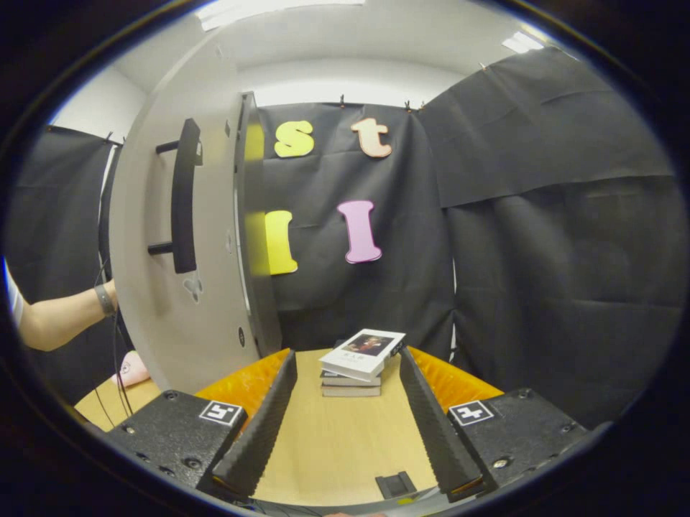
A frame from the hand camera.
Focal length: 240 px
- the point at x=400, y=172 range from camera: 90.0 cm
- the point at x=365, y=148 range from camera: 89.6 cm
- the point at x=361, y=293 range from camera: 90.3 cm
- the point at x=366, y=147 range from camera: 89.7 cm
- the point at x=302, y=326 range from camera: 88.9 cm
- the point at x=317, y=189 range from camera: 87.9 cm
